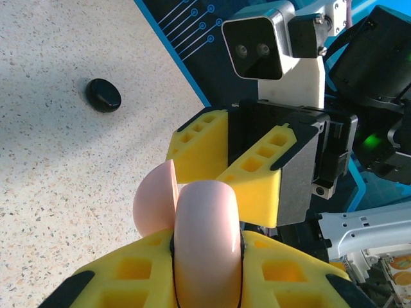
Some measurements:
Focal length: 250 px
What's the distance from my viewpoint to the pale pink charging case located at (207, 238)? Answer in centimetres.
About 6.7 centimetres.
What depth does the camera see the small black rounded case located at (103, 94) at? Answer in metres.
About 0.331 metres.
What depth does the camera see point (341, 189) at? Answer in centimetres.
About 66.5 centimetres.
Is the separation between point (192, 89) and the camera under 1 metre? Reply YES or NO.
YES.
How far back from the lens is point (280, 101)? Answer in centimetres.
About 18.9 centimetres.
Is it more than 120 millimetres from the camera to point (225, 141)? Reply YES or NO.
YES.
